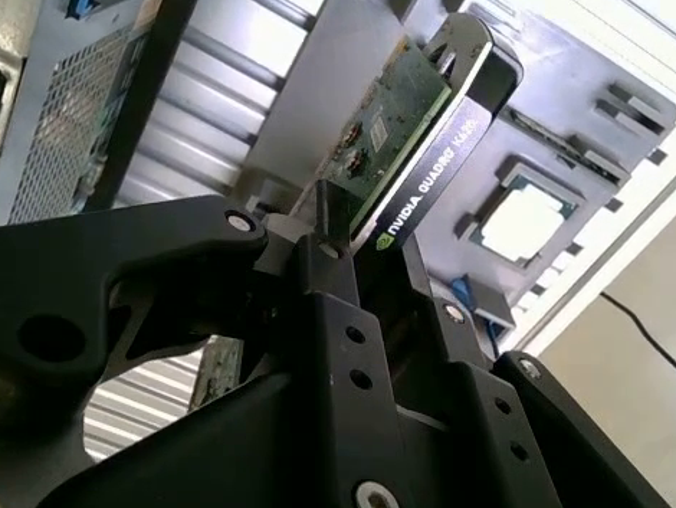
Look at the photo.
I'd like the distance from the camera to the point at (x=281, y=153). Round it.
0.35 m.
Guess how far the point at (x=672, y=465) is from the lens. Round it.
1.87 m.
Determine the distance from the point at (x=95, y=259) to the point at (x=294, y=12). Round it.
0.27 m.
Please estimate how far the point at (x=141, y=357) lies from the point at (x=164, y=376). Round it.
0.39 m.
From the camera's point of view, is the point at (x=164, y=376) or the point at (x=141, y=357) farther away?
The point at (x=164, y=376).
Say the depth of the point at (x=294, y=12). Round it.
0.32 m.
how far away is the point at (x=52, y=233) from the point at (x=281, y=153)
Round it.
0.28 m.
